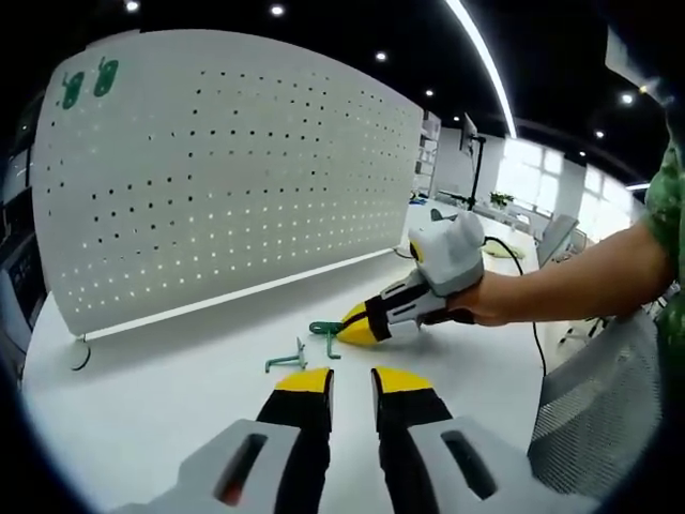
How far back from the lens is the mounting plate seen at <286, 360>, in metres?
0.220 m
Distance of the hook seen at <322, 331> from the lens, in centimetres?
26.8 cm
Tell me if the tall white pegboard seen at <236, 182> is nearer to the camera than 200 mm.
no
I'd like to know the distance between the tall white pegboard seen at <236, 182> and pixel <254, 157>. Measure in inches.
1.5 in
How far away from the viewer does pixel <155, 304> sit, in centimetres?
21.4 cm
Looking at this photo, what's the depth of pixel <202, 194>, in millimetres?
220 mm
